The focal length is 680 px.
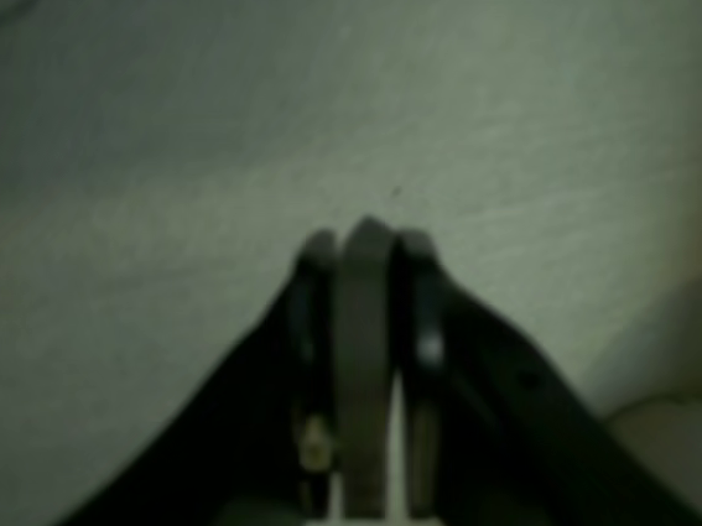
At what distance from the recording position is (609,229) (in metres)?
1.214

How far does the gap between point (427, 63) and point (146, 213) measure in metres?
0.425

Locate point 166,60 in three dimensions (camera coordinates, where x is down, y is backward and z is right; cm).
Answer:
(-23.3, -82.0, -21.2)

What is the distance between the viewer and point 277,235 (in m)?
0.972

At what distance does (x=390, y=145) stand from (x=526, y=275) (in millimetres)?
379

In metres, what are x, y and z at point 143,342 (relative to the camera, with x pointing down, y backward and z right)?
(0.113, -0.963, -0.290)

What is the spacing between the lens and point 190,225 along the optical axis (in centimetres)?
91.5

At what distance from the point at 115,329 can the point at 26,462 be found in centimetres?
24.0

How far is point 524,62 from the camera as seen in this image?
3.292ft

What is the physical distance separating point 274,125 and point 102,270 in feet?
0.954

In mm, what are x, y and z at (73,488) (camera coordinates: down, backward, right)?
(340, -1020, -416)

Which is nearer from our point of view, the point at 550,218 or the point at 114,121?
the point at 114,121

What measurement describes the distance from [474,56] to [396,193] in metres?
0.220

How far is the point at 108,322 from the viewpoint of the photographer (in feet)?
3.053

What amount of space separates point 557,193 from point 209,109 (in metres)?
0.589

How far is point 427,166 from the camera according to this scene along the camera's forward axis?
3.335ft

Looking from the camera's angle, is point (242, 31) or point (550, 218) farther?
point (550, 218)

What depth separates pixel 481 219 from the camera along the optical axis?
1.094 meters

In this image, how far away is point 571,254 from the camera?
120.2 centimetres

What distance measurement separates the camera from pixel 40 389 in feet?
3.058
